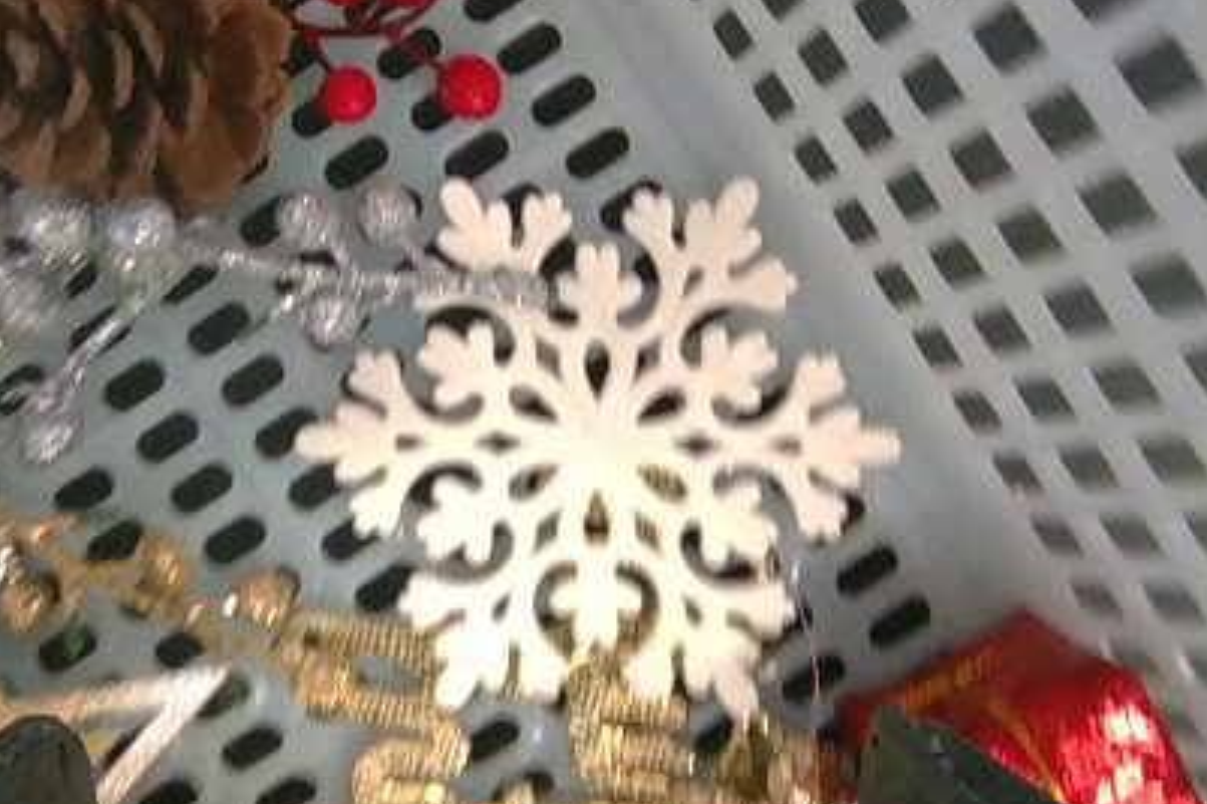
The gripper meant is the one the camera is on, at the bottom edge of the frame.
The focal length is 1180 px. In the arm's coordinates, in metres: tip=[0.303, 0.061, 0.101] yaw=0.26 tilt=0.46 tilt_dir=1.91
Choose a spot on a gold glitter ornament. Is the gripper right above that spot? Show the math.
Gold glitter ornament: pixel (413, 760)
Where the gripper would land: (508, 606)
Offset right in the picture ≈ -0.015 m
Offset up in the picture ≈ -0.024 m
Picture right, in the arm's axes = (cos(yaw), sin(yaw)) = (cos(0.26), sin(0.26)) = (0.966, 0.257)
Picture up, in the arm's axes = (-sin(yaw), cos(yaw)) = (-0.257, 0.966)
Move = offset right × picture right + offset up × picture up = -0.015 × (0.966, 0.257) + (-0.024) × (-0.257, 0.966) = (-0.008, -0.027) m
Goal = tip + move = (0.303, 0.061) + (-0.008, -0.027) = (0.295, 0.034) m
Length of the move = √((-0.008)² + (-0.027)²) = 0.028 m
Lined up (within 0.02 m)? 0.028 ≥ 0.02, so no
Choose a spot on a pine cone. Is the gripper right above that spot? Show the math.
Pine cone: pixel (106, 61)
Where the gripper would land: (508, 606)
Offset right in the picture ≈ -0.049 m
Offset up in the picture ≈ 0.072 m
Picture right, in the arm's axes = (cos(yaw), sin(yaw)) = (cos(0.26), sin(0.26)) = (0.966, 0.257)
Picture up, in the arm's axes = (-sin(yaw), cos(yaw)) = (-0.257, 0.966)
Move = offset right × picture right + offset up × picture up = -0.049 × (0.966, 0.257) + 0.072 × (-0.257, 0.966) = (-0.066, 0.057) m
Goal = tip + move = (0.303, 0.061) + (-0.066, 0.057) = (0.237, 0.118) m
Length of the move = √((-0.066)² + 0.057²) = 0.087 m
Lined up (within 0.02 m)? 0.087 ≥ 0.02, so no
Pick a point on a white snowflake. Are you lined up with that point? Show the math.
White snowflake: pixel (594, 435)
Where the gripper would land: (508, 606)
Offset right in the picture ≈ 0.012 m
Offset up in the picture ≈ 0.026 m
Picture right, in the arm's axes = (cos(yaw), sin(yaw)) = (cos(0.26), sin(0.26)) = (0.966, 0.257)
Picture up, in the arm's axes = (-sin(yaw), cos(yaw)) = (-0.257, 0.966)
Move = offset right × picture right + offset up × picture up = 0.012 × (0.966, 0.257) + 0.026 × (-0.257, 0.966) = (0.005, 0.028) m
Goal = tip + move = (0.303, 0.061) + (0.005, 0.028) = (0.308, 0.089) m
Length of the move = √(0.005² + 0.028²) = 0.028 m
Lined up (within 0.02 m)? 0.028 ≥ 0.02, so no
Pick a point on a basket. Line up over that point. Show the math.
Basket: pixel (1076, 97)
Where the gripper would land: (508, 606)
Offset right in the picture ≈ 0.058 m
Offset up in the picture ≈ 0.062 m
Picture right, in the arm's axes = (cos(yaw), sin(yaw)) = (cos(0.26), sin(0.26)) = (0.966, 0.257)
Picture up, in the arm's axes = (-sin(yaw), cos(yaw)) = (-0.257, 0.966)
Move = offset right × picture right + offset up × picture up = 0.058 × (0.966, 0.257) + 0.062 × (-0.257, 0.966) = (0.040, 0.075) m
Goal = tip + move = (0.303, 0.061) + (0.040, 0.075) = (0.343, 0.136) m
Length of the move = √(0.040² + 0.075²) = 0.085 m
Already lined up (within 0.02 m)? 0.085 ≥ 0.02, so no
